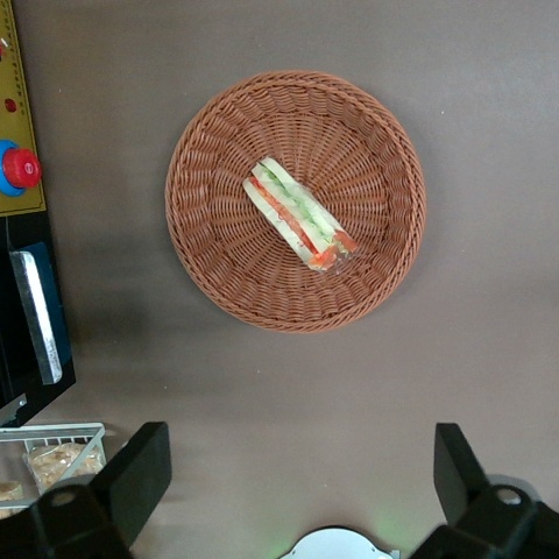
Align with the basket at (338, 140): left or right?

It's right for the basket at (338, 140).

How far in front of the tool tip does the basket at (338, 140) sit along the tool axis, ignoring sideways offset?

Looks like 39 cm.

